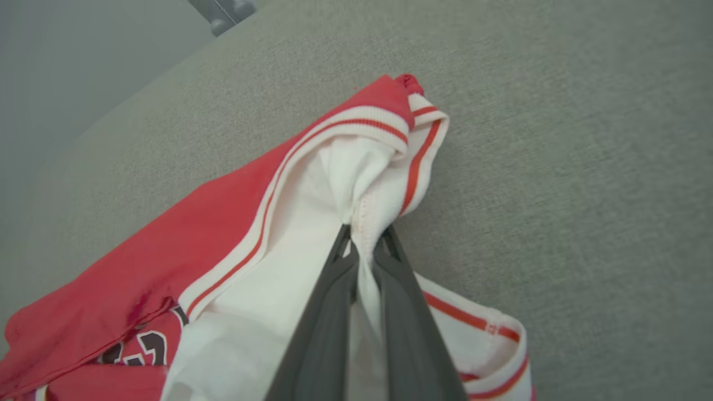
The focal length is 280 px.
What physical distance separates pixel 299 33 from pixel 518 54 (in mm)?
170

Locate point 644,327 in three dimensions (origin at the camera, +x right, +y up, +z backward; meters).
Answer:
(0.123, -0.055, -0.111)

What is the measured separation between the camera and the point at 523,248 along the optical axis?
13.4 cm

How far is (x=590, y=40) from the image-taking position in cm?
15.0

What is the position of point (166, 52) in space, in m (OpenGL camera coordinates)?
(-0.393, 0.307, -0.561)

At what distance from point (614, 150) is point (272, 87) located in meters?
0.225

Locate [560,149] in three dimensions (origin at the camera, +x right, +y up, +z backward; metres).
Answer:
(0.106, 0.026, -0.141)

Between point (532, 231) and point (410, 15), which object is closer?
point (532, 231)

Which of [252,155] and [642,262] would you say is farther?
[252,155]

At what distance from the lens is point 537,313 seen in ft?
0.413

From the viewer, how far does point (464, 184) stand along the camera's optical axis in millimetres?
151

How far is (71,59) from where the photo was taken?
529mm

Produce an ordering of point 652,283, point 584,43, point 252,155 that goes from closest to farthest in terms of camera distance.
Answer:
point 652,283, point 584,43, point 252,155

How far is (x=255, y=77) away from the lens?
0.235 m

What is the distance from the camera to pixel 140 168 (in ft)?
0.837

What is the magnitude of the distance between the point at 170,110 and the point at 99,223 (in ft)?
0.413

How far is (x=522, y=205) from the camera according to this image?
139 millimetres

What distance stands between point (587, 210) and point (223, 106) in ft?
0.867

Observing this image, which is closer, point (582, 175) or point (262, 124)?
point (582, 175)

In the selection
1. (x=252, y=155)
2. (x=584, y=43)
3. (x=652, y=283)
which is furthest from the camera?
(x=252, y=155)

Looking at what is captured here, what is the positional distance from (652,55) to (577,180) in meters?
0.083

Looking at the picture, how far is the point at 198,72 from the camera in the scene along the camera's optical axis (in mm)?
269

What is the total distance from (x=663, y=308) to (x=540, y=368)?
2.28 inches
